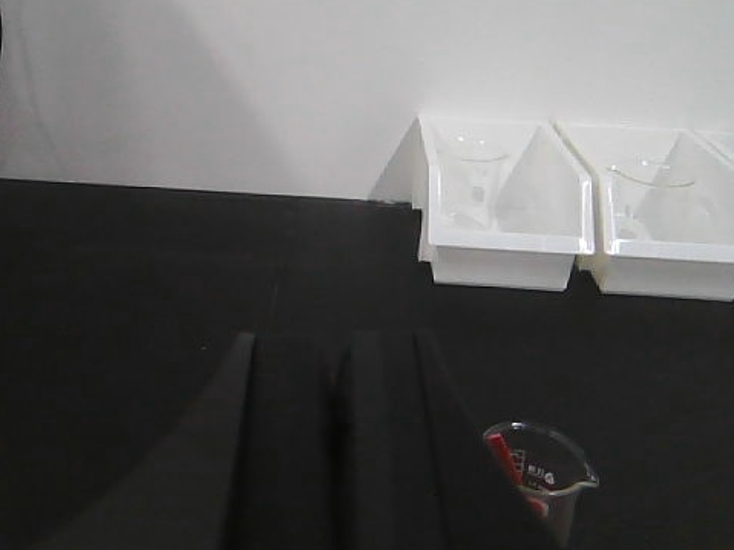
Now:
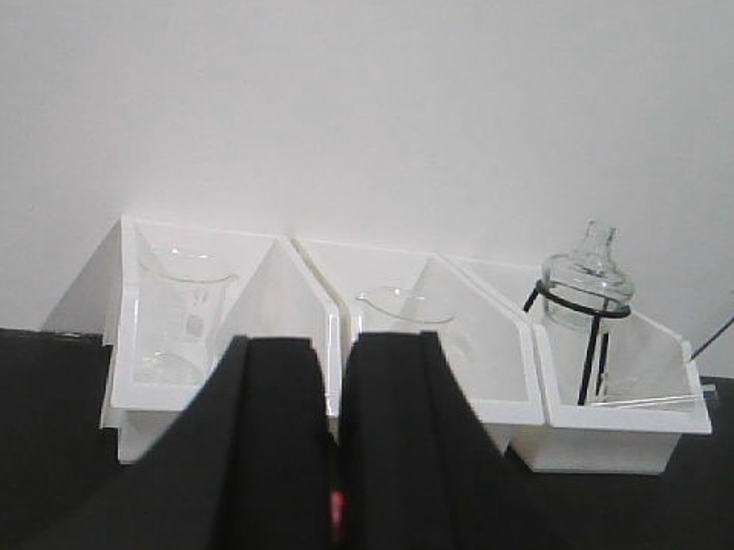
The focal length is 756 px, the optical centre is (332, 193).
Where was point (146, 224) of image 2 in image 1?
[437, 119]
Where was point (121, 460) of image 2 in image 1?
[436, 281]
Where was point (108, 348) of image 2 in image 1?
[417, 211]
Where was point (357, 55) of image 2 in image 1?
out of view
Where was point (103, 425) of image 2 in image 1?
[420, 259]
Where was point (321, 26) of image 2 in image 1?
out of view
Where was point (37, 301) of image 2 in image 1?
[364, 178]
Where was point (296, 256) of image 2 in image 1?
[557, 138]
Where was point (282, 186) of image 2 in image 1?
[544, 81]
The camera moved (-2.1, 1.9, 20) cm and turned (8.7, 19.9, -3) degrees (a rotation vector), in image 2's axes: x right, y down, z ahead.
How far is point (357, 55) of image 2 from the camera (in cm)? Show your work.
Same point in image 1: out of view, so can't triangulate
Estimated depth ~ 69.6 cm
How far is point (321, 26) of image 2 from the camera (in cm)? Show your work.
Same point in image 1: out of view, so can't triangulate
Estimated depth ~ 67.9 cm
